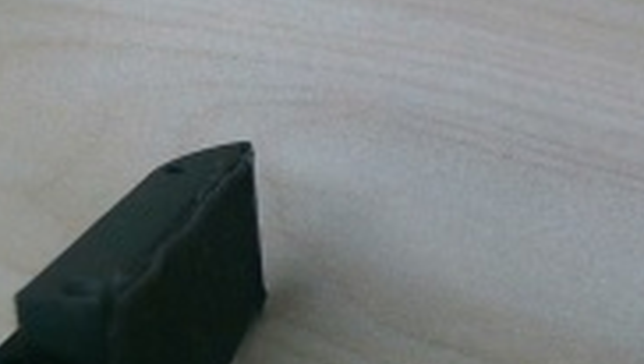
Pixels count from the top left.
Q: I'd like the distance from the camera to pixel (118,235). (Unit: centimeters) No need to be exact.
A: It's roughly 8 centimeters from the lens.
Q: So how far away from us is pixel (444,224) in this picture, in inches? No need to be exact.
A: Looks like 4 inches.
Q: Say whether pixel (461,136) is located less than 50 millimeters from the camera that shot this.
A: no
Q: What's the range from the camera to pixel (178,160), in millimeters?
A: 90 millimeters from the camera.
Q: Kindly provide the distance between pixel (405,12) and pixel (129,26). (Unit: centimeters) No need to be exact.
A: approx 5 centimeters
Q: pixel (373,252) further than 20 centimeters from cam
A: no
